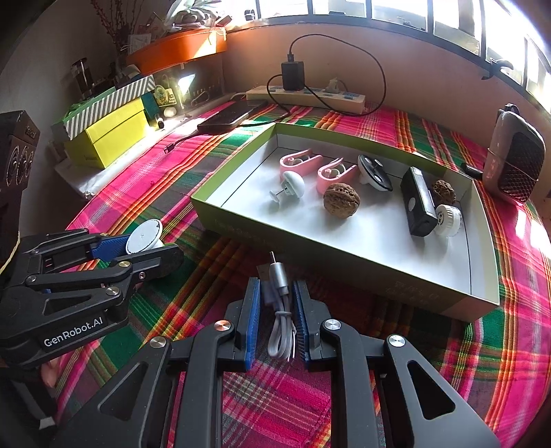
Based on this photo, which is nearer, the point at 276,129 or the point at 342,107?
the point at 276,129

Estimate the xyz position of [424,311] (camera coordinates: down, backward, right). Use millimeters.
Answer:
(56, -113, 105)

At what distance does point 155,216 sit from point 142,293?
0.088 metres

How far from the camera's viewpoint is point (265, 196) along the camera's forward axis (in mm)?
195

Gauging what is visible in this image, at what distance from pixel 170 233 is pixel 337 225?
14.8 cm

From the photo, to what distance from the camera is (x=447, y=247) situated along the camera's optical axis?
0.141 m

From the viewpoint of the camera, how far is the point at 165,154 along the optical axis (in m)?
0.288

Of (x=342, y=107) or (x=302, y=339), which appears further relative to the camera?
(x=342, y=107)

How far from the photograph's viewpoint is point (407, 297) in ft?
0.366

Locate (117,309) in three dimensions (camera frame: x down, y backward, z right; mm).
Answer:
(35, -71, -70)

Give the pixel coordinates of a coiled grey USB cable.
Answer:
(281,310)

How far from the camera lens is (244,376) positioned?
104mm

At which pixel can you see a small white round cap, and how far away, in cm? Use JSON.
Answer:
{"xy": [448, 215], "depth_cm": 13.2}

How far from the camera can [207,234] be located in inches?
6.86

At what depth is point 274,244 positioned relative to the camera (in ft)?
0.455

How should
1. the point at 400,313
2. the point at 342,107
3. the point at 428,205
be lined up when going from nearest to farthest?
the point at 400,313 < the point at 428,205 < the point at 342,107

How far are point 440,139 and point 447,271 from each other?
1.016 ft

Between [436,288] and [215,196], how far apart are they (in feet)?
0.586

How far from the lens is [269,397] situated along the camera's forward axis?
0.310ft

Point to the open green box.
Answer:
(482,262)
